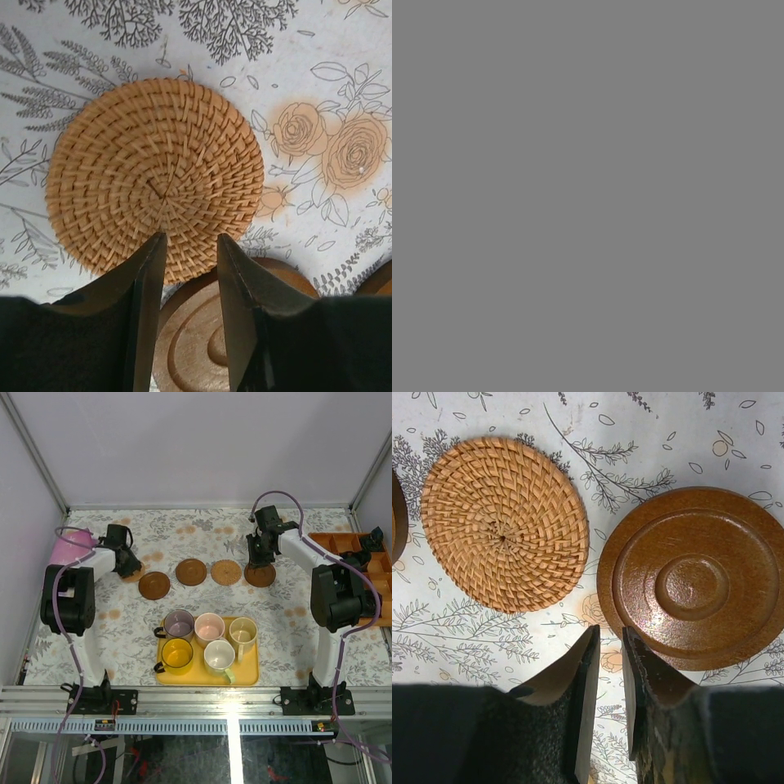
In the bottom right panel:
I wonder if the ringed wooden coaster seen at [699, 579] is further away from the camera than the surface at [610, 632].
nope

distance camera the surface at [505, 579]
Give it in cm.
It's roughly 21.0cm from the lens.

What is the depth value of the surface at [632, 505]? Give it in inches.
Its depth is about 6.9in.

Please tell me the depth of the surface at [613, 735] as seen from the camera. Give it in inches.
Estimated at 9.9in.

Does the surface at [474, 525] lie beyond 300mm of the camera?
nope

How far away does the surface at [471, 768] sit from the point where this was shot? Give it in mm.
Somewhere near 30mm.

